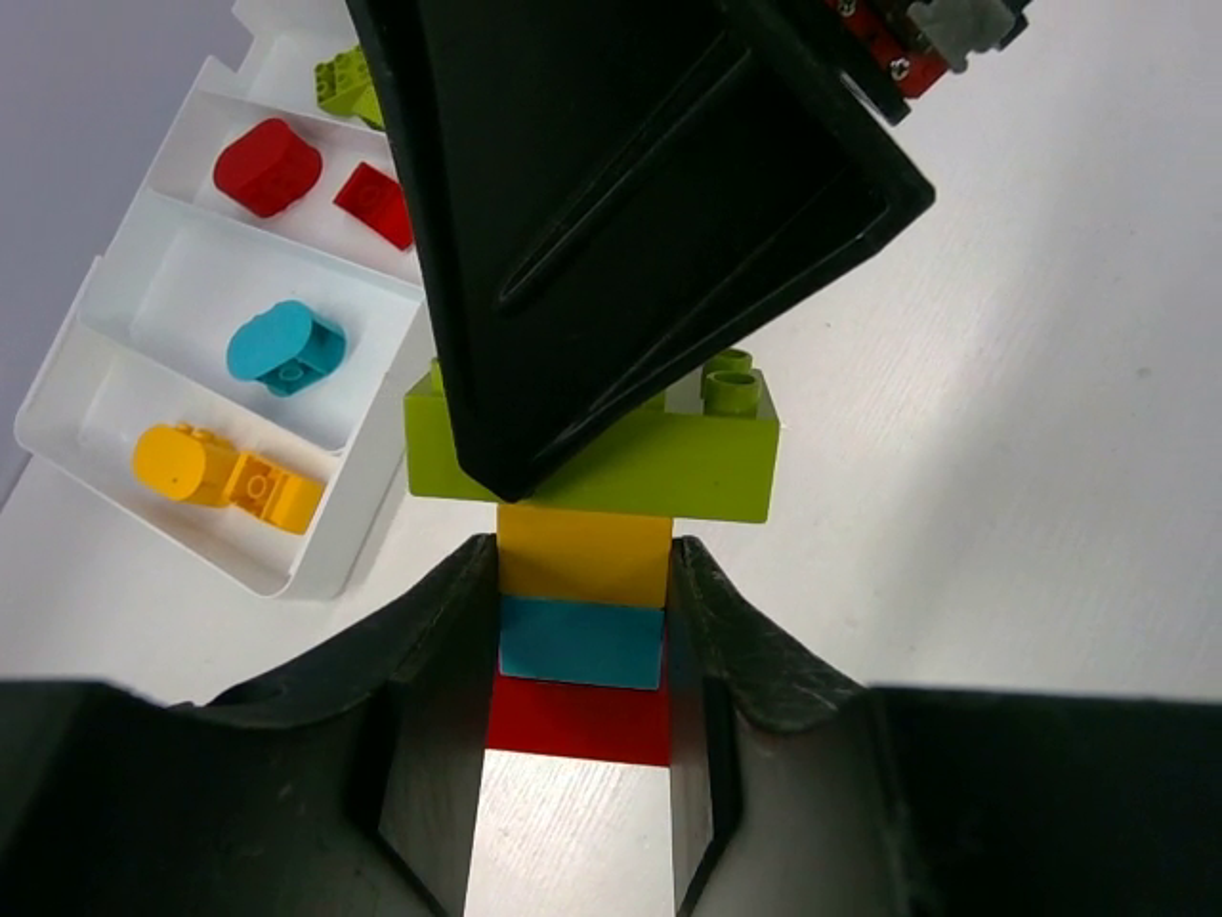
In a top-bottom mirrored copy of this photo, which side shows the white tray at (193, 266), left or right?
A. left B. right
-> A
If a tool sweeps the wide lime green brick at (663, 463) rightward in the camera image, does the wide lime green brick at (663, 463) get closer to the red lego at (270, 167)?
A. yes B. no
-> B
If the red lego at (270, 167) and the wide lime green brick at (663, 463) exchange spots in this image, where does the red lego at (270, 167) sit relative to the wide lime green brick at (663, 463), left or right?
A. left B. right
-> B
